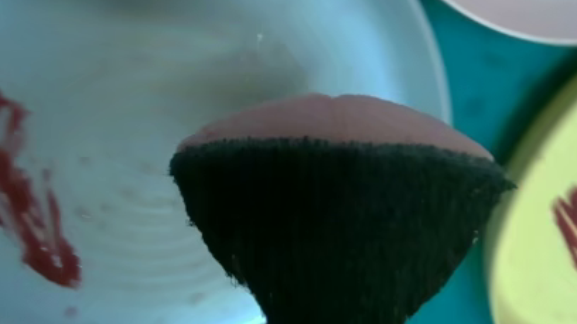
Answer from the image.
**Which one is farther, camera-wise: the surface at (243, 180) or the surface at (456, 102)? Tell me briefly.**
The surface at (456, 102), by depth.

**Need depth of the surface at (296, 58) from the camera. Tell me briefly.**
Around 14.3 cm.

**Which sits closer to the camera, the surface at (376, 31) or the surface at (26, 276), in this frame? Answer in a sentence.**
It's the surface at (376, 31).

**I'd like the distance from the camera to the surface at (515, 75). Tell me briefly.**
About 16.0 cm.

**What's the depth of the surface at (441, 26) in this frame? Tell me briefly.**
Maybe 14.7 cm.

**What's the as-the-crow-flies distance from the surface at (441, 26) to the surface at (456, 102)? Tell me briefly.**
Around 2.9 cm, point to point.

